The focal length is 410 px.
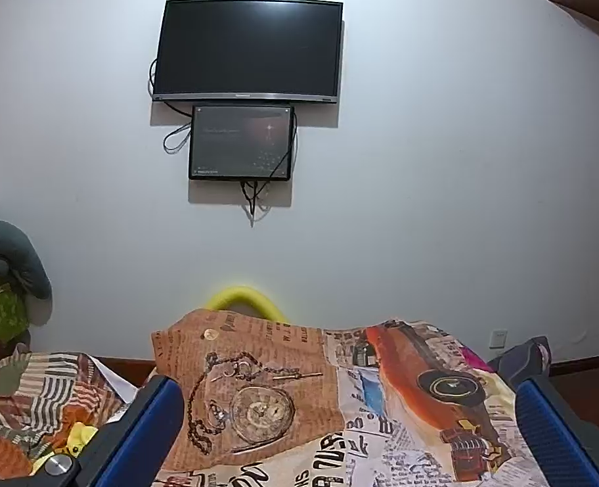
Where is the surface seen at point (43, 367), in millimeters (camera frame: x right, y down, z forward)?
(-773, 346, 983)

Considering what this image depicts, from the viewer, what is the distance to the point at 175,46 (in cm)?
140.8

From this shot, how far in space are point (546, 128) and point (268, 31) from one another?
1.34 meters

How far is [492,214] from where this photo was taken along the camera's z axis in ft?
5.45

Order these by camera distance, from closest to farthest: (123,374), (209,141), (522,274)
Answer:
(123,374) < (209,141) < (522,274)

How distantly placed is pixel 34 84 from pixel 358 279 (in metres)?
1.73

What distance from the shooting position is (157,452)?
9.8 centimetres

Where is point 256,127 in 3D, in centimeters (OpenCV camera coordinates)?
(-16.8, -43.7, 147.8)

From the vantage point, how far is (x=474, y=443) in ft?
1.76

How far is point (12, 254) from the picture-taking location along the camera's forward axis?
4.387 ft

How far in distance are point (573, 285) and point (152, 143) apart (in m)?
2.13

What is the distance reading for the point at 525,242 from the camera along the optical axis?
5.556ft

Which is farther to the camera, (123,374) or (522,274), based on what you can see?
(522,274)

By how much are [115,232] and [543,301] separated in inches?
80.02

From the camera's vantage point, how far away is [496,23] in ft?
5.01

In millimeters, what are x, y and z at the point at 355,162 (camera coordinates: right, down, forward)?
(221, -327, 1594)

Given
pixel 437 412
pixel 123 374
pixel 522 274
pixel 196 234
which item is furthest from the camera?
pixel 522 274

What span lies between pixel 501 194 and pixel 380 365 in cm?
114.3

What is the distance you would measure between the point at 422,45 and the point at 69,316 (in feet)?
6.39

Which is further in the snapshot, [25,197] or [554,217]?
[554,217]

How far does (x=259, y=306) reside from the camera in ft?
5.35

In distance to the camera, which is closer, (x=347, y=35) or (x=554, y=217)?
(x=347, y=35)

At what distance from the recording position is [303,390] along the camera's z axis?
2.497 ft
